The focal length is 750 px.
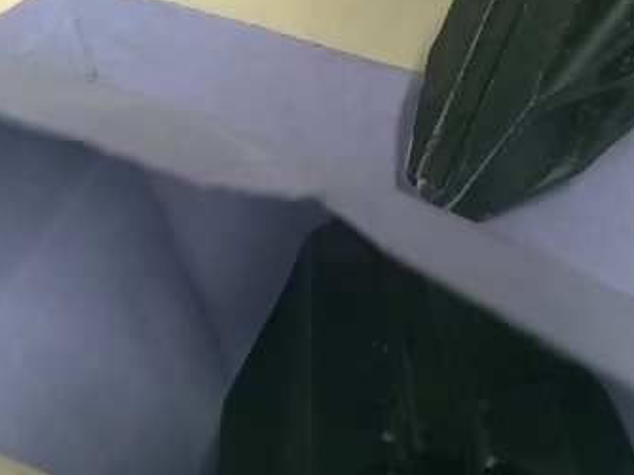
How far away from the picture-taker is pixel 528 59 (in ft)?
0.259

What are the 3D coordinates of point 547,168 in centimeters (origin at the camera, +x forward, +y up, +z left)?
(8.9, 0.8, -2.8)

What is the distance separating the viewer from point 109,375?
82mm

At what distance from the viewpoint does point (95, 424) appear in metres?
0.080

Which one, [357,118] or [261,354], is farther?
[357,118]

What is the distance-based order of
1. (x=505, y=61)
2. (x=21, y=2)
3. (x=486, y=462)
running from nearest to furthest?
(x=486, y=462) < (x=505, y=61) < (x=21, y=2)

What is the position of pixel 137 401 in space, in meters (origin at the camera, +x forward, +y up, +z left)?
(0.081, -0.017, 0.019)

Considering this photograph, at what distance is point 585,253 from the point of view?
0.093 metres

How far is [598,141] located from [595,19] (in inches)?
0.71

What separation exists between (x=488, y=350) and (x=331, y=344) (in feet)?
0.045

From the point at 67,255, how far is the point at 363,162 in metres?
0.039

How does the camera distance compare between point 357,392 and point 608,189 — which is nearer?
point 357,392

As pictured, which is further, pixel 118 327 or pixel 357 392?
pixel 118 327

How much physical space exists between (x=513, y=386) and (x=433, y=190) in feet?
0.109

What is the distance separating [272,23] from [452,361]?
0.074 metres

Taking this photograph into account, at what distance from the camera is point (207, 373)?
0.272ft

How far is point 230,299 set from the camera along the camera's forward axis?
3.43 inches

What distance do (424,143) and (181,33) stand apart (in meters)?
0.045

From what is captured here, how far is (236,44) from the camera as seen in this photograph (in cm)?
11.1

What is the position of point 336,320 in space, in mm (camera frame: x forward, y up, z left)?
(67, -7, -2)

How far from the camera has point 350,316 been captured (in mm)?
67

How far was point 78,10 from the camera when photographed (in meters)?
0.115

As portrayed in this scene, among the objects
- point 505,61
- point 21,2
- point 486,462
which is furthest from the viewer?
point 21,2
